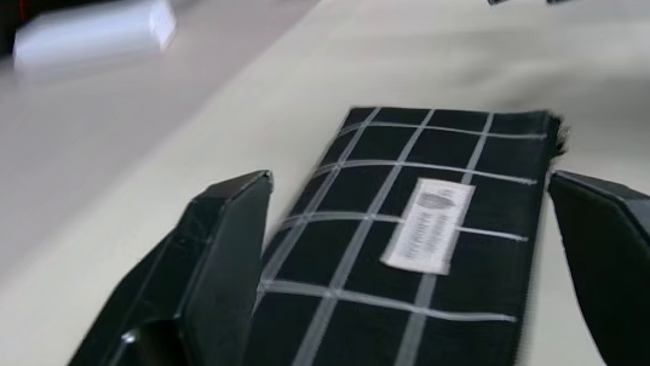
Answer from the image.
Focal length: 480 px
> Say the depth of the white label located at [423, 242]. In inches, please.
approximately 8.0 inches
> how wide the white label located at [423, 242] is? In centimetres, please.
approximately 2.5 centimetres
